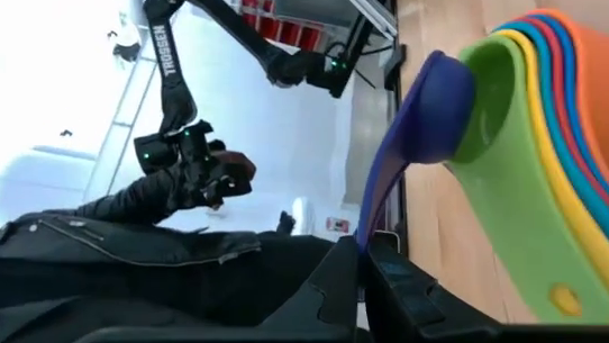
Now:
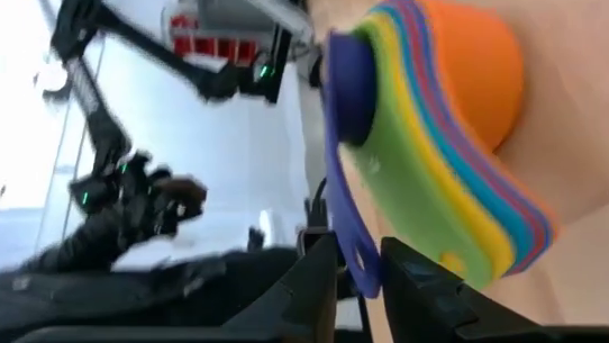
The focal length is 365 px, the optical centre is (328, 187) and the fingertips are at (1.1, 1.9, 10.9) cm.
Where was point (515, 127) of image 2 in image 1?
out of view
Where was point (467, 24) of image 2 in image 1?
[608, 55]
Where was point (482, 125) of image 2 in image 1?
out of view
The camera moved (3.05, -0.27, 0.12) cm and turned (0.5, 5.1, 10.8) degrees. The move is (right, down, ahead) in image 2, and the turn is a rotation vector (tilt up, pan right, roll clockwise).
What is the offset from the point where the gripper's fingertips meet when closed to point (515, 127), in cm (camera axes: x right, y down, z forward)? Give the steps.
In image 1: out of view, so can't triangulate
Estimated depth ~ 17.4 cm
Right of the camera = (x - centre x) * depth / focal length = (515 - 328) * 17.4 / 365 = 8.9 cm
Down from the camera = (y - centre y) * depth / focal length = (127 - 187) * 17.4 / 365 = -2.9 cm
From the fingertips = (right, down, depth) - fingertips = (8.9, -2.9, 17.4) - (1.1, 1.9, 10.9) = (7.8, -4.8, 6.5) cm
Between the fingers? no
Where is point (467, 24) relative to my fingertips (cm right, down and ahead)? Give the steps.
In image 1: (608, 55)
Lens distortion: small
Corrected for the turn = (608, 55) rotated by (-0.5, -5.1, -10.8) degrees = (532, 22)
Disparity in x = 532 - 467 = 65 px
Pixels from centre = 532 - 328 = 204 px
Depth = (focal length * move right - pixels from centre * move ahead) / disparity = (365 * 3.05 - 204 * 0.12) / 65 = (1113.25 - 24.48) / 65 = 1088.77 / 65 = 16.8 cm
Right of the camera = (x - centre x) * depth / focal length = (467 - 328) * 16.8 / 365 = 6.4 cm
Down from the camera = (y - centre y) * depth / focal length = (24 - 187) * 16.8 / 365 = -7.5 cm
From the fingertips = (right, down, depth) - fingertips = (6.4, -7.5, 16.8) - (1.1, 1.9, 10.9) = (5.3, -9.4, 5.9) cm
Between the fingers? no
